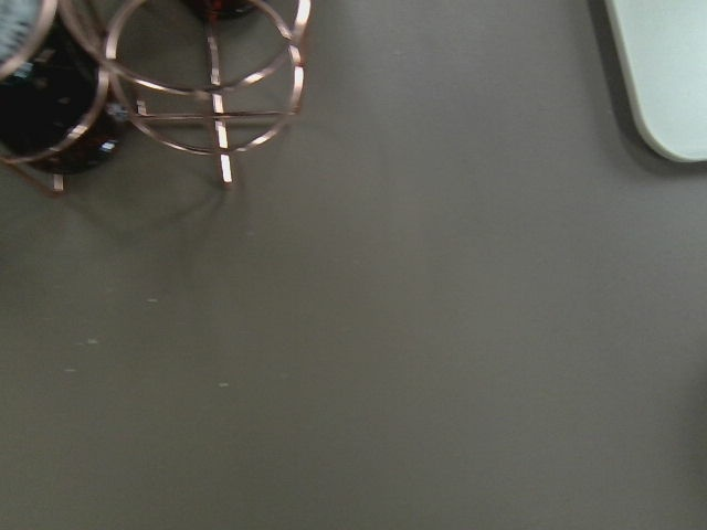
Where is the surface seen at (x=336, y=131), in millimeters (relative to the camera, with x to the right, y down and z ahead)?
(-11, -83, 311)

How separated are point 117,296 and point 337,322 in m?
0.120

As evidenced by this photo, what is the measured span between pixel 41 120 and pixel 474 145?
0.236m

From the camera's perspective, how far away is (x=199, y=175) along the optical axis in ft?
0.960

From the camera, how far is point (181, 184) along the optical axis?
29.0cm

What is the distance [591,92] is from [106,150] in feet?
1.007

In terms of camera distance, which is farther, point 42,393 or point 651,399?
point 651,399

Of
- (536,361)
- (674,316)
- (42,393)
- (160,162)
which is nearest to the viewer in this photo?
(42,393)

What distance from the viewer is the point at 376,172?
31.2cm

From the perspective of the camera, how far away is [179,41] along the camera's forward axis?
0.301 meters

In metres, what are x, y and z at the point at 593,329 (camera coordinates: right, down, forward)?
(0.151, 0.039, 0.324)

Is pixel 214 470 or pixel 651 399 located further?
pixel 651 399

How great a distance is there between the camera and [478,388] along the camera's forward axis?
0.305 meters

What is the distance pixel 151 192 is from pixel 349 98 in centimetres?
13.0

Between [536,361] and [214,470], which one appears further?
[536,361]

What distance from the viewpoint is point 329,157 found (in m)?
0.308

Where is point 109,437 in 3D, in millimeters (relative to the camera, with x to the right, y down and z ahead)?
(-127, 88, 266)

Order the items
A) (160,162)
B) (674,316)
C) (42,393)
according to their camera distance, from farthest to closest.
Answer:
(674,316), (160,162), (42,393)

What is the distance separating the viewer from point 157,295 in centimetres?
28.0

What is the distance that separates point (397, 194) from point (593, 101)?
157 mm

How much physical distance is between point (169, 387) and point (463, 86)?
0.254 meters

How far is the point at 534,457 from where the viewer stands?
30.6 cm

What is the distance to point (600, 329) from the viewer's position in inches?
12.80
